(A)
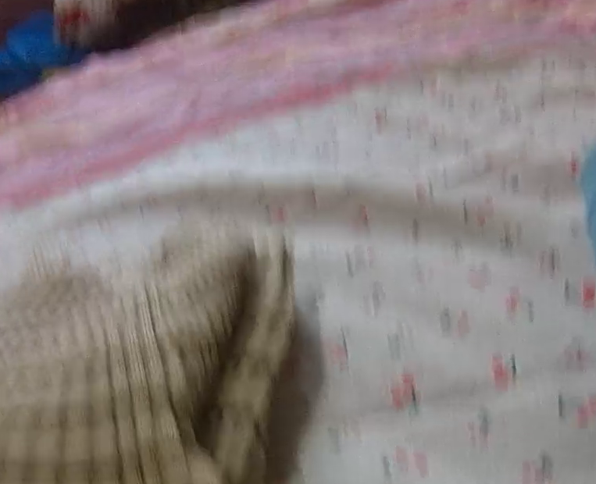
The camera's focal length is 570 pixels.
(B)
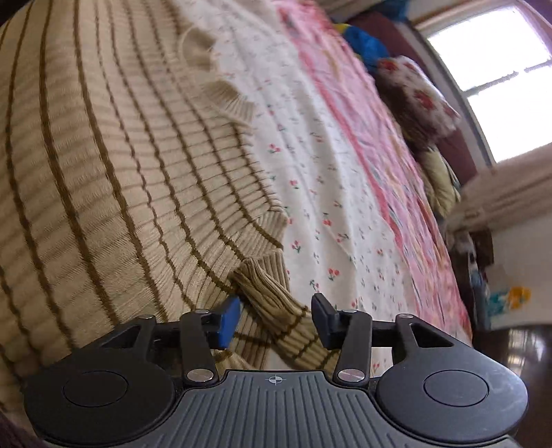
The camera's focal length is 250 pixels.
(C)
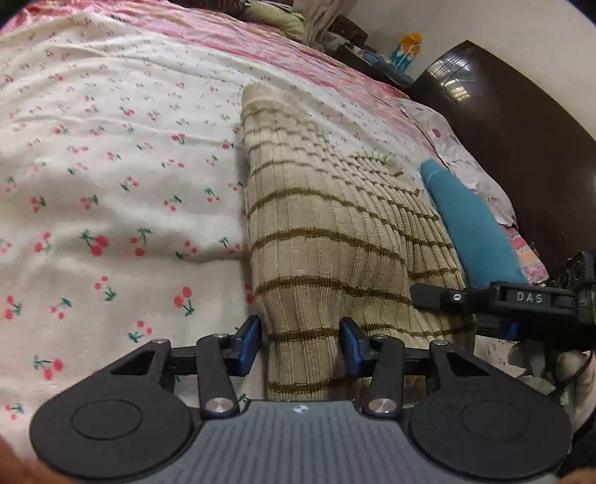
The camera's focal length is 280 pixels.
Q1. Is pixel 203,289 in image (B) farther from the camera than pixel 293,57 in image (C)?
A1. No.

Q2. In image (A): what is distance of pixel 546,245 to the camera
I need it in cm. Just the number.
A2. 31.2

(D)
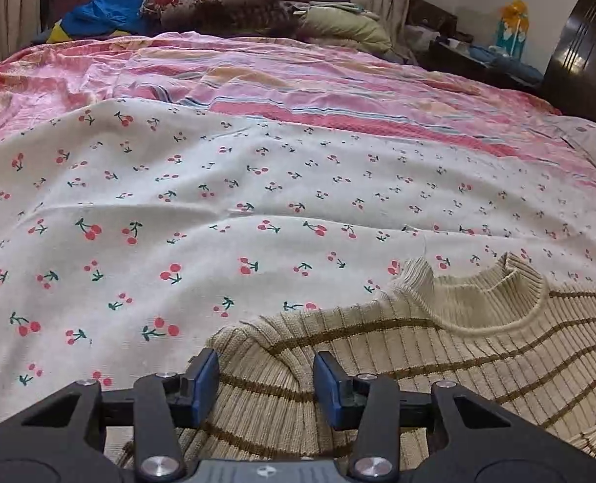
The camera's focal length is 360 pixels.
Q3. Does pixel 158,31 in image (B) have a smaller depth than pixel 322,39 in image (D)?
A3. Yes.

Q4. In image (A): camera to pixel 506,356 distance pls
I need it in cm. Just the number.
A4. 25.9

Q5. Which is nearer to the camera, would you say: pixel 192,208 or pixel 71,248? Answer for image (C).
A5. pixel 71,248

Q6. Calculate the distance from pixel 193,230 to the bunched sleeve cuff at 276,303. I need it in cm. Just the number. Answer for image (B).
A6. 7.6

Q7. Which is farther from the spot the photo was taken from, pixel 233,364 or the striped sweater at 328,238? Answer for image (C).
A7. striped sweater at 328,238

